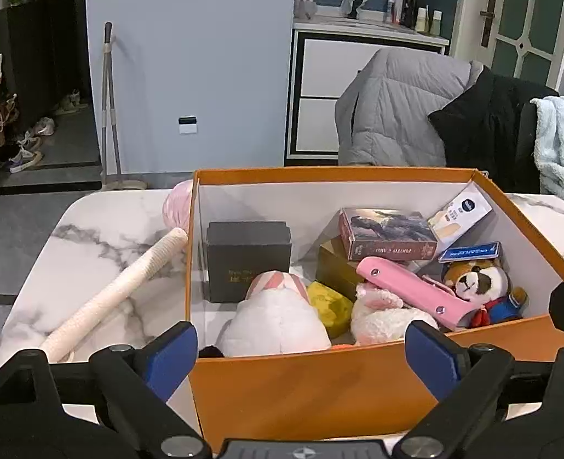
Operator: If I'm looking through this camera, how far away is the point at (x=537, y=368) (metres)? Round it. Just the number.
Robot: 0.08
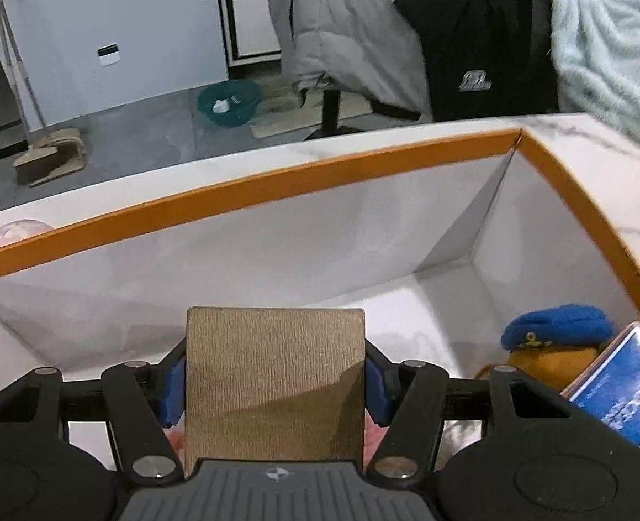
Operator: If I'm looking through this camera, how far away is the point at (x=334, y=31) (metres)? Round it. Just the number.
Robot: 0.64
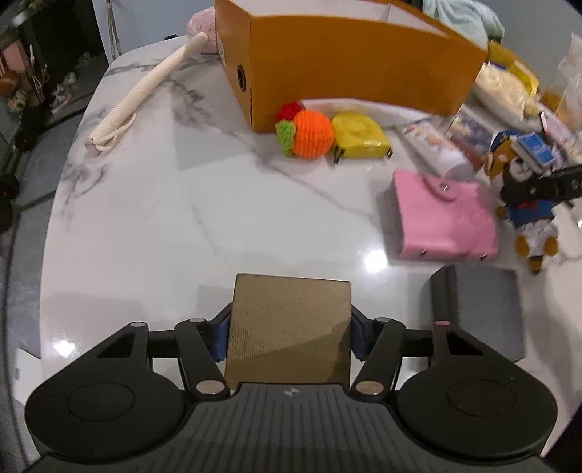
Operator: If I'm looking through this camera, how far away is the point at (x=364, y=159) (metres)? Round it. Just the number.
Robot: 0.24
